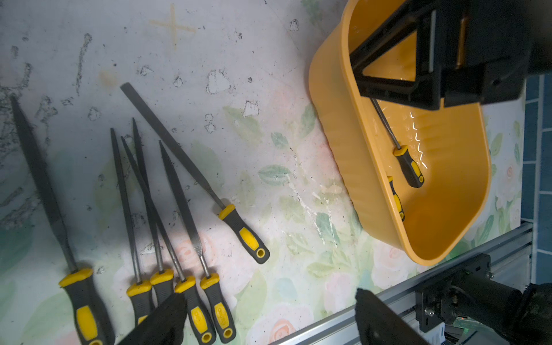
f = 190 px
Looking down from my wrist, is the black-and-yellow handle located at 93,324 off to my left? yes
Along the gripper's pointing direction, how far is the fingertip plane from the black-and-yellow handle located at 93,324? approx. 0.017 metres
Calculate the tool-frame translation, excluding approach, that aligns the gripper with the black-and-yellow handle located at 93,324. 0.126 metres to the left / 0.058 metres down
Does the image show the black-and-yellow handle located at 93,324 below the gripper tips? yes
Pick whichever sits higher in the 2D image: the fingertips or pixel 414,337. the fingertips
